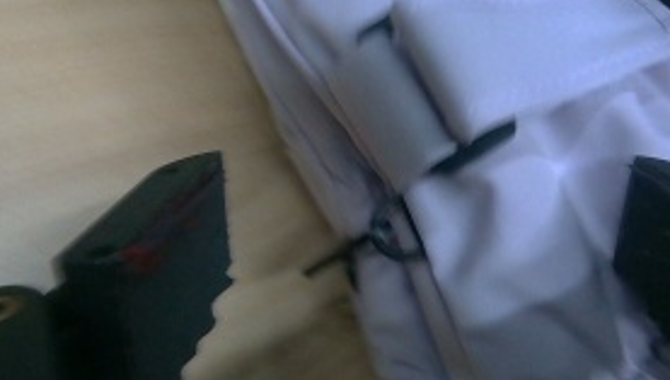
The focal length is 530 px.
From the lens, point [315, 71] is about 10.0 cm away.
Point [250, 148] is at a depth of 14.2 cm.
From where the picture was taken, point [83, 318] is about 6.6 cm away.
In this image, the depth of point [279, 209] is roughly 13.7 cm.
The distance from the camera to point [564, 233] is 9.0 cm.
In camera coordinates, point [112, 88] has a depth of 13.8 cm.
